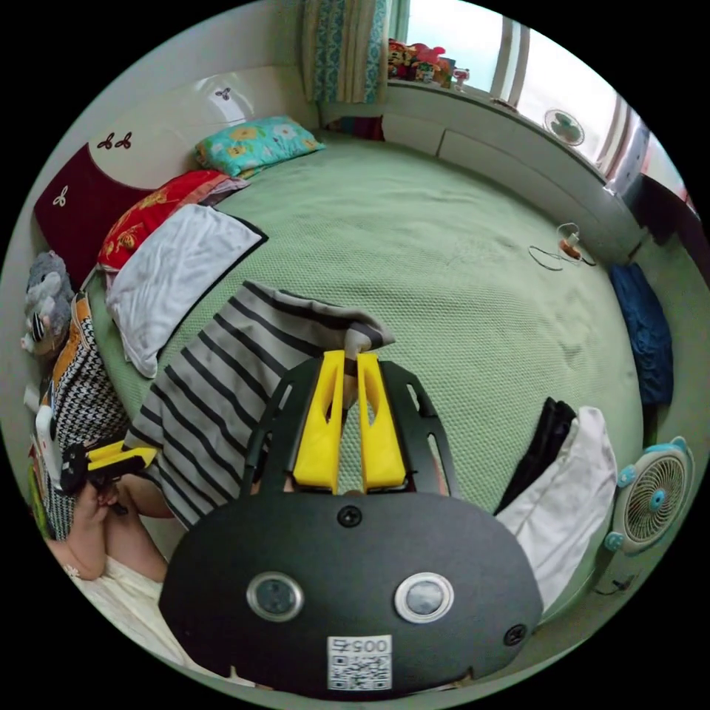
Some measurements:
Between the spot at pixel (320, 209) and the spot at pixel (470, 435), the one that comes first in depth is the spot at pixel (470, 435).
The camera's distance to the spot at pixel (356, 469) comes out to 286 millimetres.
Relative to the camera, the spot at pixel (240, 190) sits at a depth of 634 millimetres.
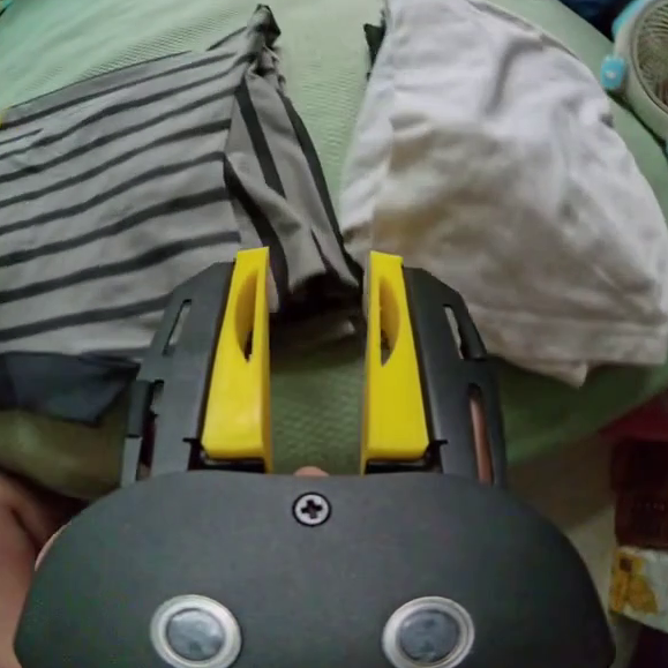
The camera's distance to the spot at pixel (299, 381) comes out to 257 millimetres.
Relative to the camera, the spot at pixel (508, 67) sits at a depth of 213 millimetres.
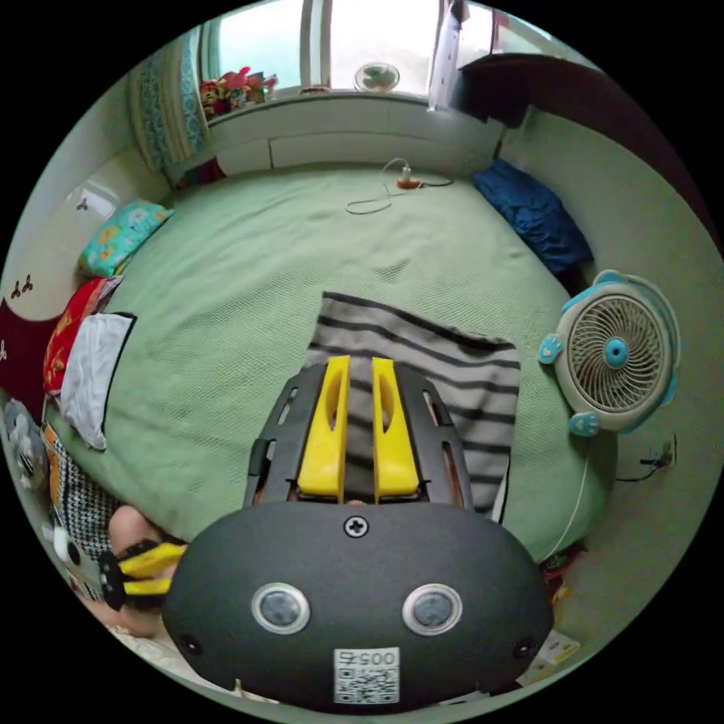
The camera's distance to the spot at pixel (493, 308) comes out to 500 millimetres.
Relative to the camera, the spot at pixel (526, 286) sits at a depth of 554 millimetres.
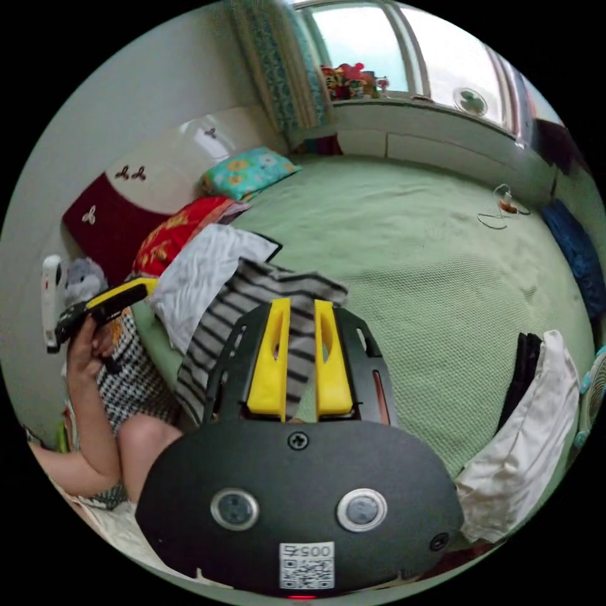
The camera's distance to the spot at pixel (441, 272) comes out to 390 millimetres.
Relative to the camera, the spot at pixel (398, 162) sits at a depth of 990 millimetres.
